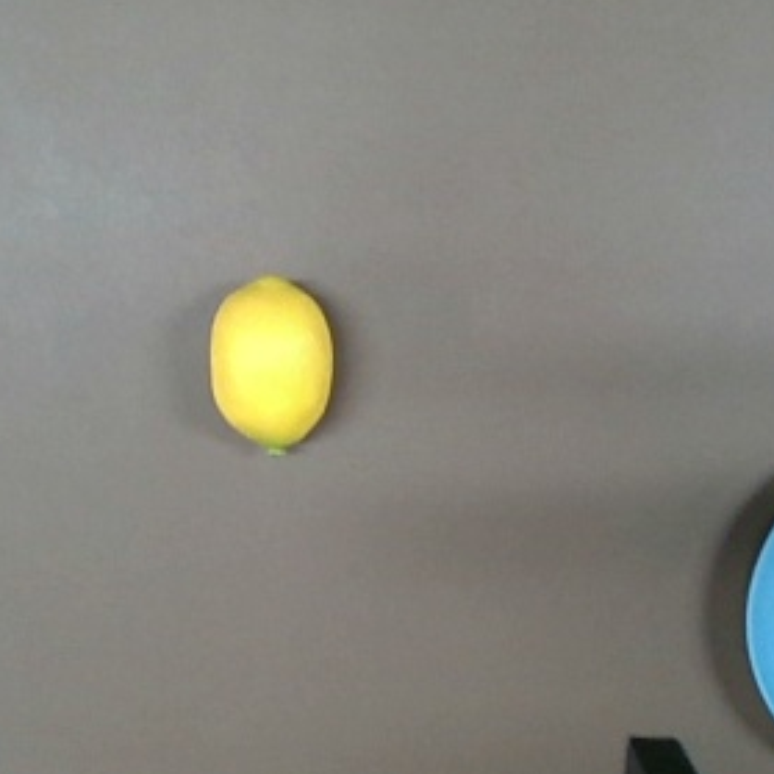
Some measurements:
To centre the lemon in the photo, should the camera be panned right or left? Left.
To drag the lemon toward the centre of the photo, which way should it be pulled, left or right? Right.
